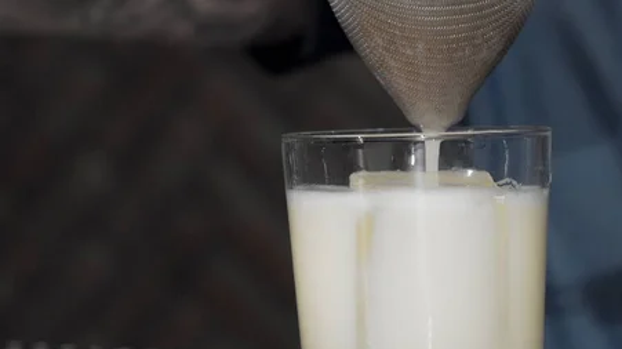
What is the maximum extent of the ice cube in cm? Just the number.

4.5

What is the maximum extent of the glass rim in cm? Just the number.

8.6

